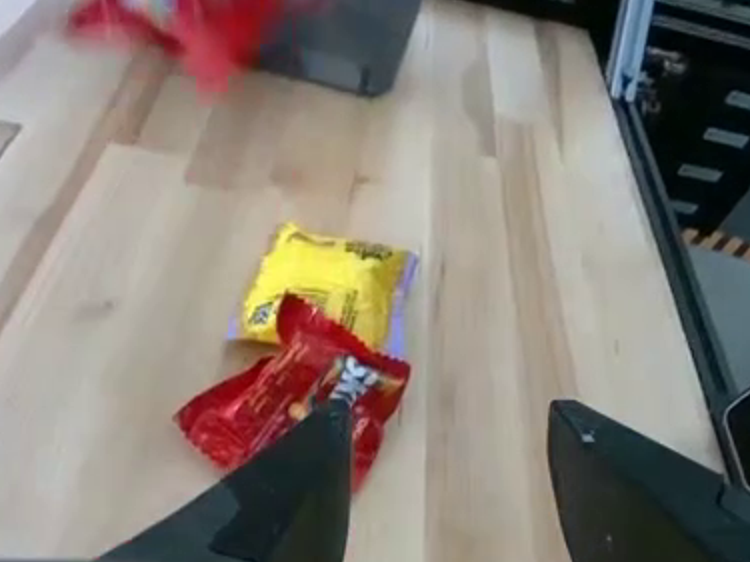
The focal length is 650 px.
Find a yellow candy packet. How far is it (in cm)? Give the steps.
Location: (345, 275)
Endpoints: (255, 279), (403, 301)
Apparent size = √((403 − 255)² + (301 − 279)²) = 150 px
Physical size ≈ 6.9 cm
Depth = focal length × physical size / apparent size = 650 × 6.9 / 150 = 29.9 cm
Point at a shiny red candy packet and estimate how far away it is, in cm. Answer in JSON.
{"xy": [243, 415], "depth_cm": 24.6}
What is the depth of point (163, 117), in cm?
36.8
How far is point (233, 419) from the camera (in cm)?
24.5
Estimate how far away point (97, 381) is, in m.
0.255
